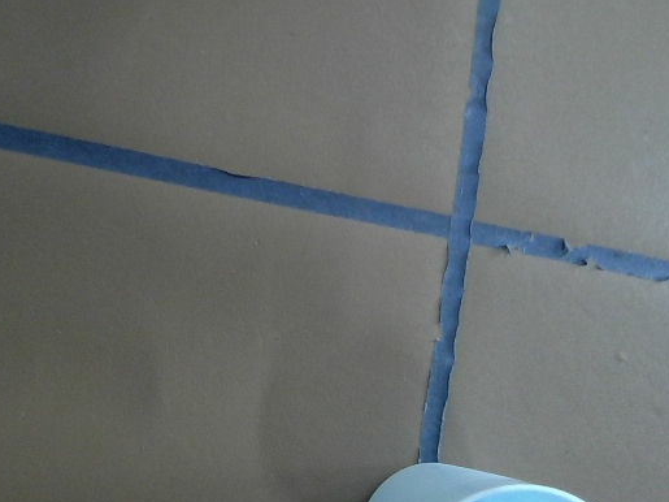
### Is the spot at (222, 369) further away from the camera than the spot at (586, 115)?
Nope.

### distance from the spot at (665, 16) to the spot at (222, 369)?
10.5 in.

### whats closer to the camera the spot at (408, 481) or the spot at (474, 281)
The spot at (408, 481).

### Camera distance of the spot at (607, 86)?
11.2 in.

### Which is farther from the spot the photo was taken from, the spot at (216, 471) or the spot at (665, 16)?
The spot at (665, 16).

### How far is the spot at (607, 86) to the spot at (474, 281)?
4.5 in.

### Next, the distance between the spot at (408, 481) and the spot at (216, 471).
3.0 in.

